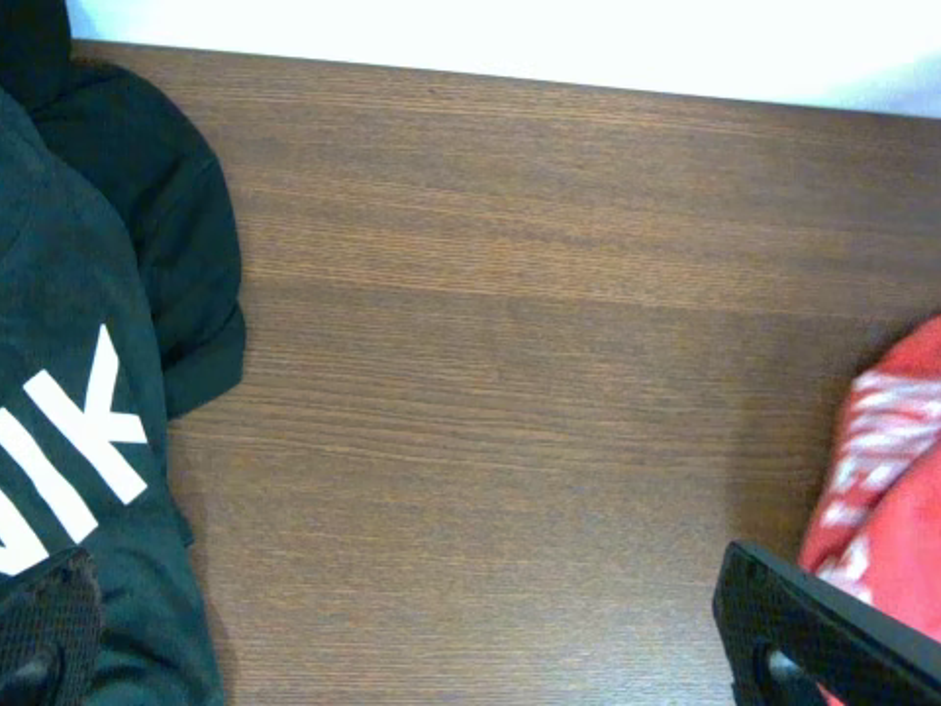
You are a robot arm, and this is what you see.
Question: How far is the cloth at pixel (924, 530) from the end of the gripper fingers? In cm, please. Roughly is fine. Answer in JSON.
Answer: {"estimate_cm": 38}

